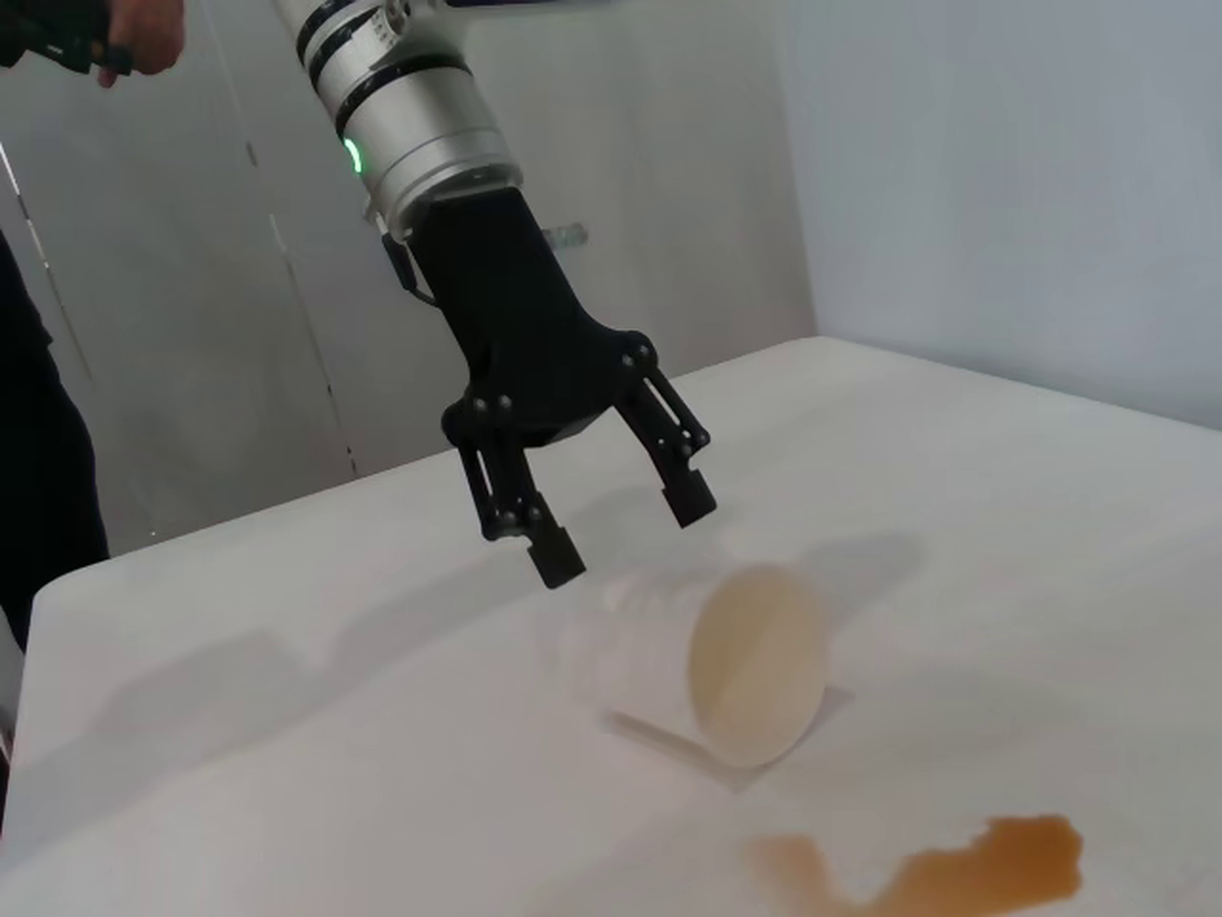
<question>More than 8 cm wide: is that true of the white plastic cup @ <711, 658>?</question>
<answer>nope</answer>
